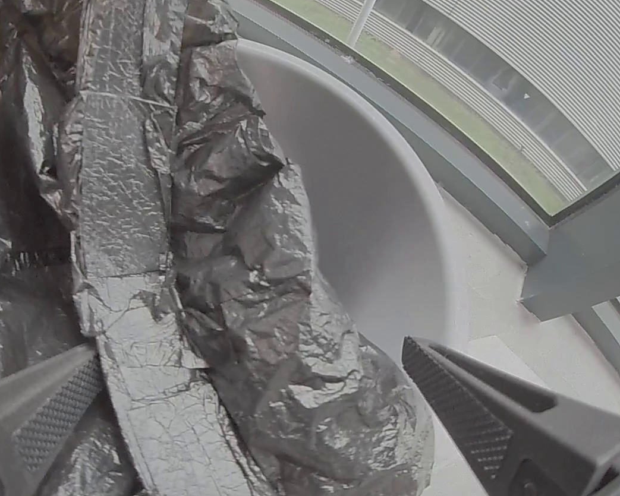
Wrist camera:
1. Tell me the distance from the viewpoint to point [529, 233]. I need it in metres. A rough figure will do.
0.46
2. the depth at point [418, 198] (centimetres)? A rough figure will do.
14
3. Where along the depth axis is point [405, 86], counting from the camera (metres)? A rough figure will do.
0.48
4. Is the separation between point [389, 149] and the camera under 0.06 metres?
nope
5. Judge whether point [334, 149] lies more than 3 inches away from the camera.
yep
